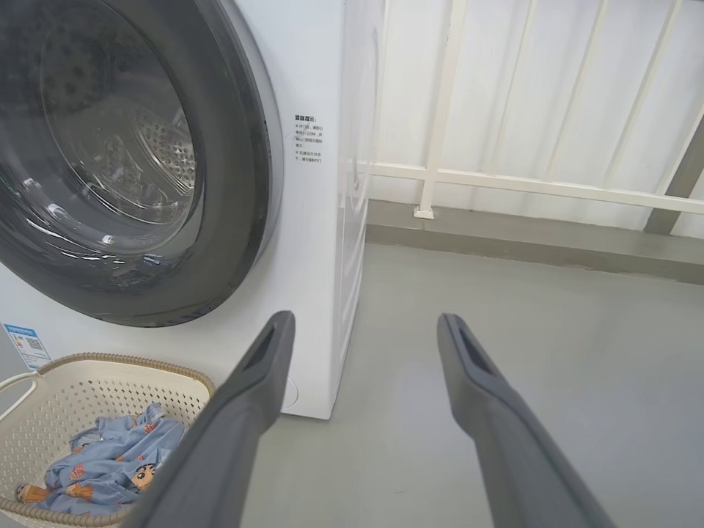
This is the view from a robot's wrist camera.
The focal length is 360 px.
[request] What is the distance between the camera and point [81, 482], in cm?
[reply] It's roughly 44.5 centimetres from the lens.
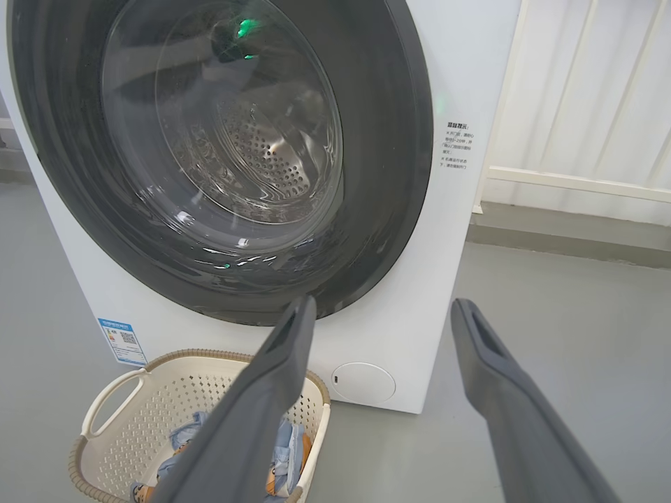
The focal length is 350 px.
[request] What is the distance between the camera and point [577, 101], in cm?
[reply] It's roughly 100.9 centimetres from the lens.
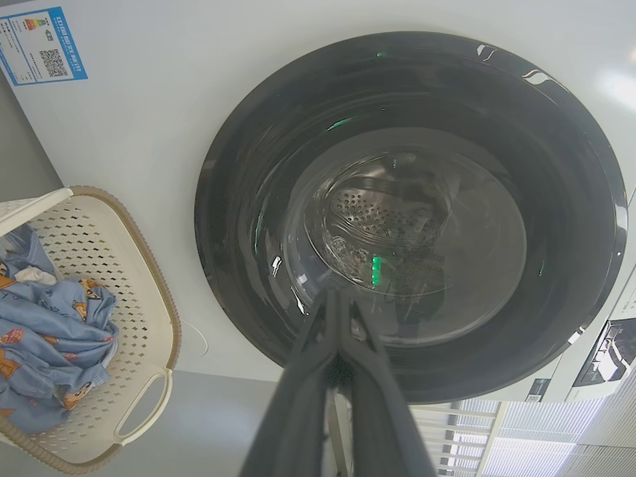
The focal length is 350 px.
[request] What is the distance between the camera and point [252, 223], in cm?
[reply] It's roughly 40.6 centimetres from the lens.
